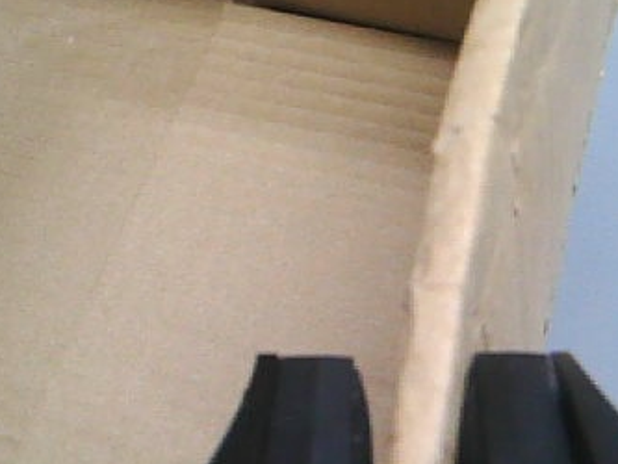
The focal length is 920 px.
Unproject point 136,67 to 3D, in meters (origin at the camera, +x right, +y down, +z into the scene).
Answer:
(-0.066, -0.064, 0.362)

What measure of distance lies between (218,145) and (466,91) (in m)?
0.251

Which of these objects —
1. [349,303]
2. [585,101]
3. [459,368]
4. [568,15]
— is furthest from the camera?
[349,303]

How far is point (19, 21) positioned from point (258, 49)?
0.104 m

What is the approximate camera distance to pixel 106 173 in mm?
345

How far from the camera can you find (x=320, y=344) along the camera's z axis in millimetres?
291

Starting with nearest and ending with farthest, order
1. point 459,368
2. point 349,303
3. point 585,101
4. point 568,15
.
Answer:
point 459,368
point 568,15
point 585,101
point 349,303

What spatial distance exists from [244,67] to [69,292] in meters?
0.102

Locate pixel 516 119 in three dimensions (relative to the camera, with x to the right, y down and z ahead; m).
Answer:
(0.024, -0.013, 0.104)

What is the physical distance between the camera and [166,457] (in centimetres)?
29.3

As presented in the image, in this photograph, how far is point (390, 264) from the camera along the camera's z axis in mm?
309

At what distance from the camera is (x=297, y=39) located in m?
0.348

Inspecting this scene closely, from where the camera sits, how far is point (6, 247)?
34.1 centimetres

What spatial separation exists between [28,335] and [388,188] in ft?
0.427

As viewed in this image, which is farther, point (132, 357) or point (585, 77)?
point (132, 357)

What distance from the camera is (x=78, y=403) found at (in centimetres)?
31.1

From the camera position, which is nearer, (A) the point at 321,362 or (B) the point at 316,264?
(A) the point at 321,362

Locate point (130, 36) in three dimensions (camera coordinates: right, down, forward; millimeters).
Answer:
(-69, -77, 367)

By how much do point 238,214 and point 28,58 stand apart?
0.116 m

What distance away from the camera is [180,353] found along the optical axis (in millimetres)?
308

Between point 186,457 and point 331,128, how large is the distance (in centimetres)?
12.2

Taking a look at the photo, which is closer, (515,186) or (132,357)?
(515,186)

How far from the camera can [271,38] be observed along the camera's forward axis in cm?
35.1
